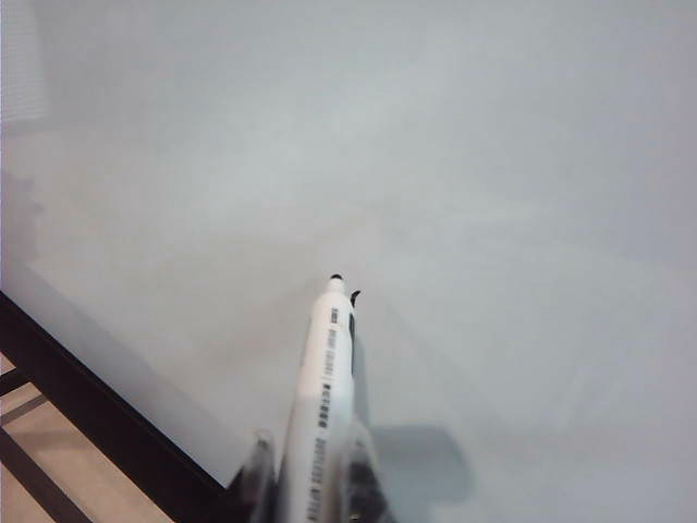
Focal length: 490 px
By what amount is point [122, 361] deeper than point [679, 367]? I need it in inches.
Approximately 10.1 inches
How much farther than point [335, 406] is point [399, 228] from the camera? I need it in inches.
Approximately 3.2 inches
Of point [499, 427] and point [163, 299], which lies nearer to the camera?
Point [499, 427]
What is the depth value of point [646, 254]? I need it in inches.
Approximately 5.5 inches
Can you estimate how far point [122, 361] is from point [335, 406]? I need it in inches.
Approximately 13.6 inches
